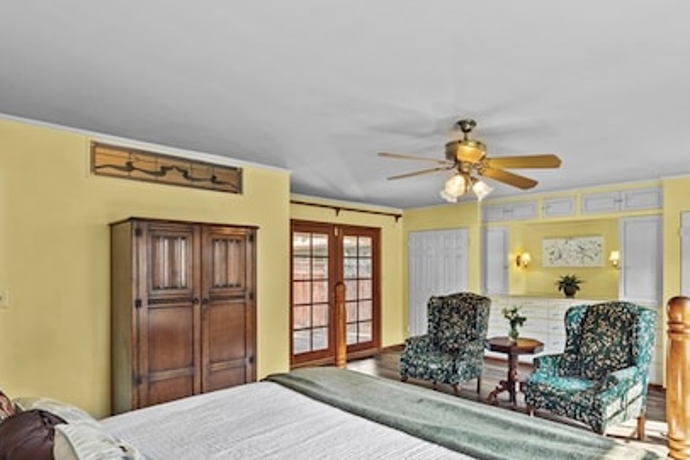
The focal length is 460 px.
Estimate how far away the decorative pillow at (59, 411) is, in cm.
178.5
